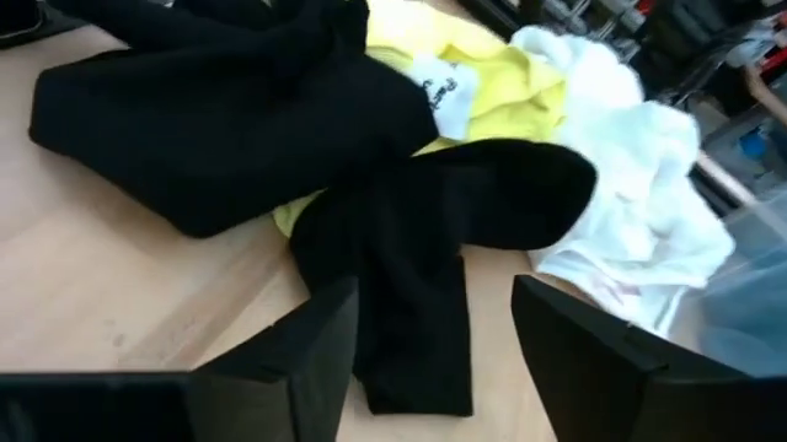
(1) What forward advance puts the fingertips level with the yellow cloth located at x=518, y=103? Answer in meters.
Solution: 0.178
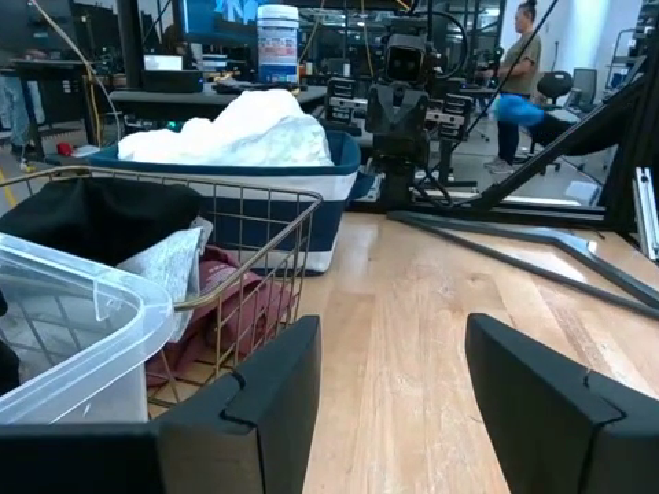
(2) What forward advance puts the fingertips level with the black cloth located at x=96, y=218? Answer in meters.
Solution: 0.236
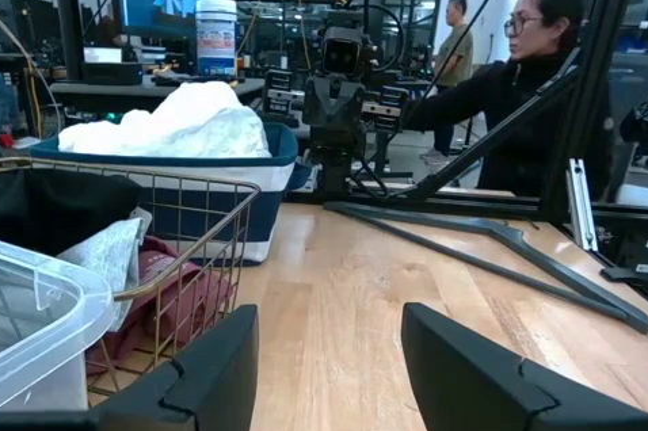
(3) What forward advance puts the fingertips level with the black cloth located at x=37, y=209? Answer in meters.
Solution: 0.235
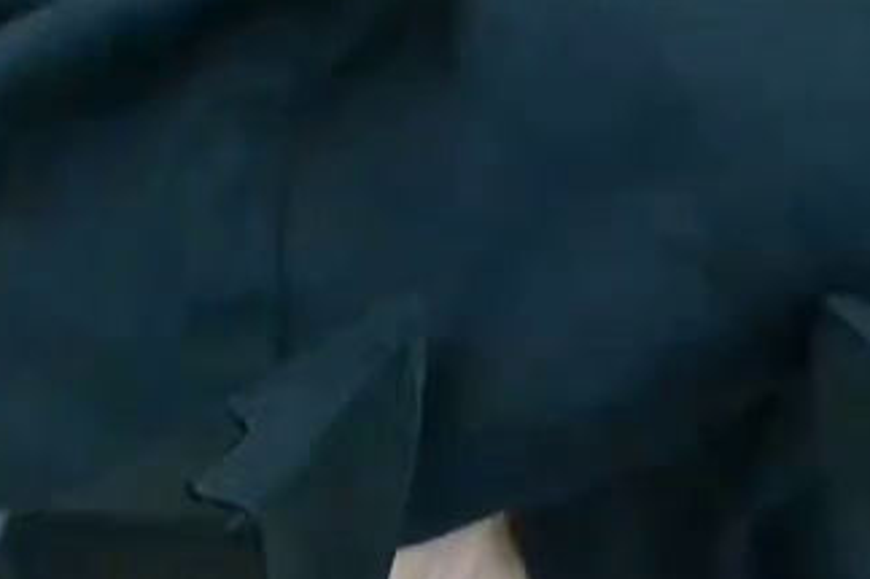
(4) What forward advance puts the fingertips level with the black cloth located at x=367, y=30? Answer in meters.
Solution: 0.025
